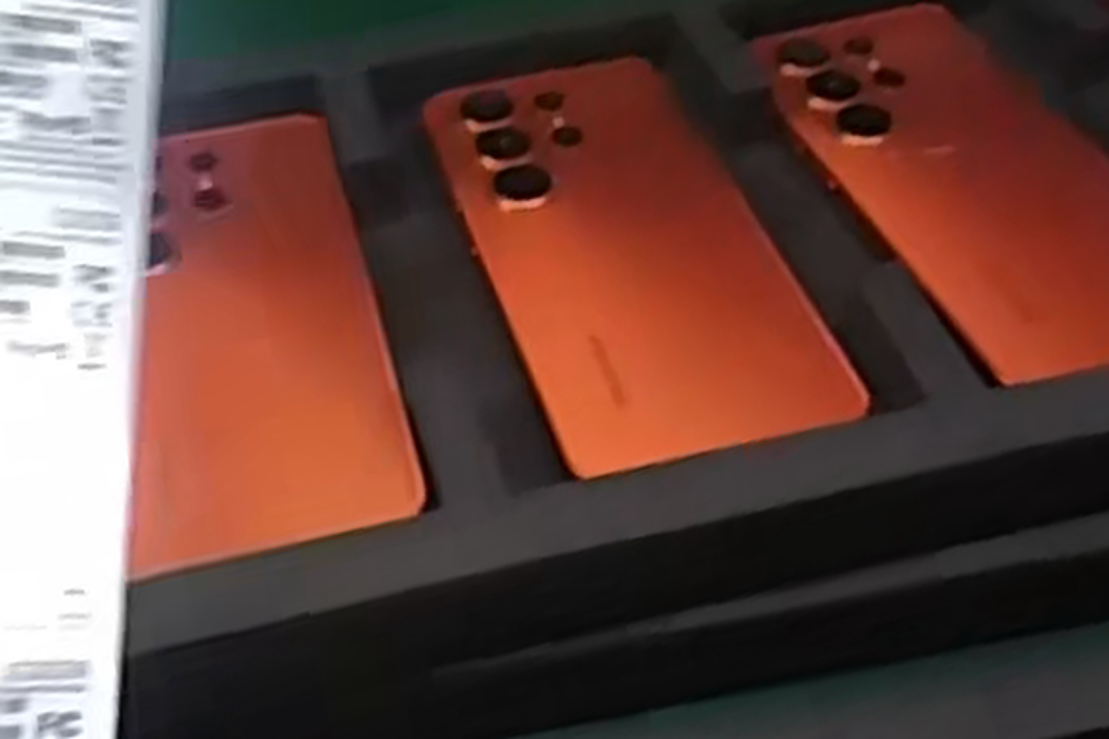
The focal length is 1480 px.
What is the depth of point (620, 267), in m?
0.403
